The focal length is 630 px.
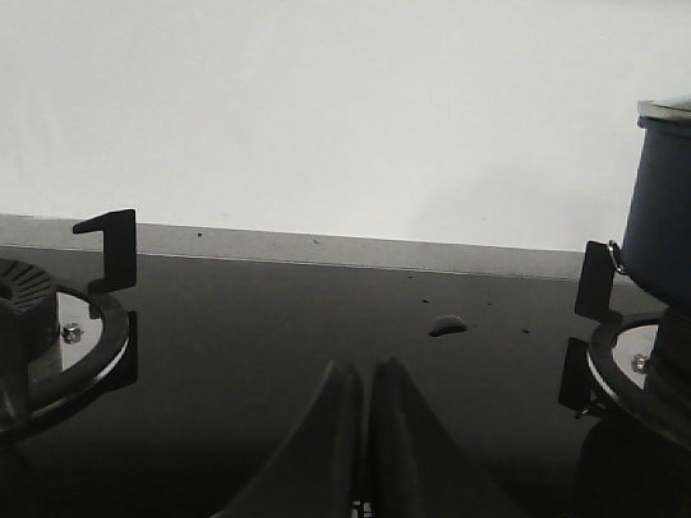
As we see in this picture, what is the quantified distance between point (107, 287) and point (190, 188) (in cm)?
17.1

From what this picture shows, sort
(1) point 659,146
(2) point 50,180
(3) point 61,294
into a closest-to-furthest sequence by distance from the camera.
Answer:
(1) point 659,146 < (3) point 61,294 < (2) point 50,180

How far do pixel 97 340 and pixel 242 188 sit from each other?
24.0 centimetres

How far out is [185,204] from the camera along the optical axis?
1.878ft

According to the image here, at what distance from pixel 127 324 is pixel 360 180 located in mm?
263

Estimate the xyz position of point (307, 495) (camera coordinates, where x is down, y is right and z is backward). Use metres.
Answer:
(0.026, -0.004, -0.072)

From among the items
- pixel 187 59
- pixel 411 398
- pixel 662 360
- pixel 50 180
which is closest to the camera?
pixel 411 398

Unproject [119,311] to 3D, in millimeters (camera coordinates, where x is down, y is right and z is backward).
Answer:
(31, -135, -387)

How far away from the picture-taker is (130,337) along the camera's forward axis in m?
0.378

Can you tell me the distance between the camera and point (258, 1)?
20.16 inches

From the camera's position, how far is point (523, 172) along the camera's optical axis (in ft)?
1.861

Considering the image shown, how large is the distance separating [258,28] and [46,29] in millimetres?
170

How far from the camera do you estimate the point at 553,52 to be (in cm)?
53.2

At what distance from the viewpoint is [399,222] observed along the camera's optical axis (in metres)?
0.582

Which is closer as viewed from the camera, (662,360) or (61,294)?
(662,360)

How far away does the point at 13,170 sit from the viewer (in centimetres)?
55.9

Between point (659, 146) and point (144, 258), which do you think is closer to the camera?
point (659, 146)

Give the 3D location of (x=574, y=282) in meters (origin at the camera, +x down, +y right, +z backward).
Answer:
(0.019, 0.181, -0.494)

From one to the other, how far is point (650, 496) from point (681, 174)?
140 millimetres

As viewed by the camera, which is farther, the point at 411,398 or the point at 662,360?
the point at 662,360

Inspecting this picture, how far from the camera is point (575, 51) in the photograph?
532 mm

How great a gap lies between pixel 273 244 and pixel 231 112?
0.119 metres

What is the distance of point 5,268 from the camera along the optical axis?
0.370 meters
